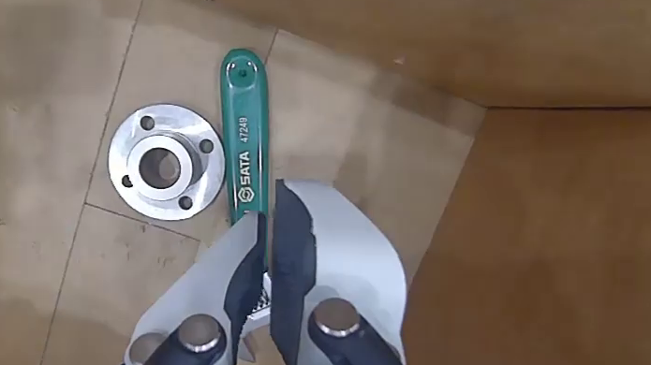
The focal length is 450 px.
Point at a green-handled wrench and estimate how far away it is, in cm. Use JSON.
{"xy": [244, 134], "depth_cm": 21.1}
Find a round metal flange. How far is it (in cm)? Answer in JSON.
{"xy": [164, 164], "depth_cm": 22.4}
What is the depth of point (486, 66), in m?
0.156
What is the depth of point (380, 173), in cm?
22.5
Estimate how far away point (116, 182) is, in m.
0.220
